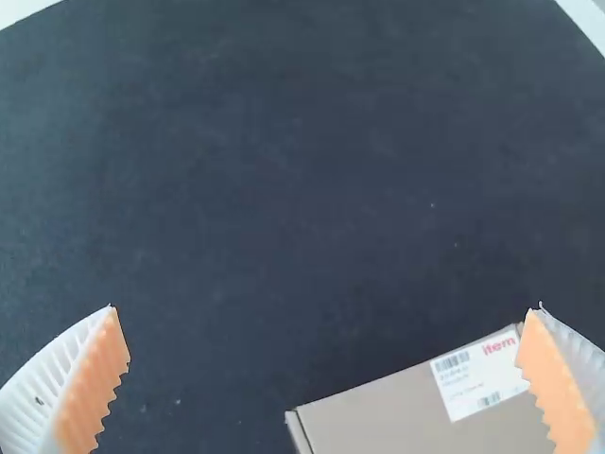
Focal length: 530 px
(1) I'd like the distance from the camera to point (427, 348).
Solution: It's roughly 43 cm from the lens.
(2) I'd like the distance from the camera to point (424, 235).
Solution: It's roughly 47 cm from the lens.
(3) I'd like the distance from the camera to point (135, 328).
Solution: It's roughly 42 cm from the lens.
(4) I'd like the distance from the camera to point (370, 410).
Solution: It's roughly 31 cm from the lens.
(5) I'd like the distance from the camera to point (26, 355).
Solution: It's roughly 39 cm from the lens.
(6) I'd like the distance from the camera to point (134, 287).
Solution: It's roughly 43 cm from the lens.
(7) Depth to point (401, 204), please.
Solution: That's 49 cm.
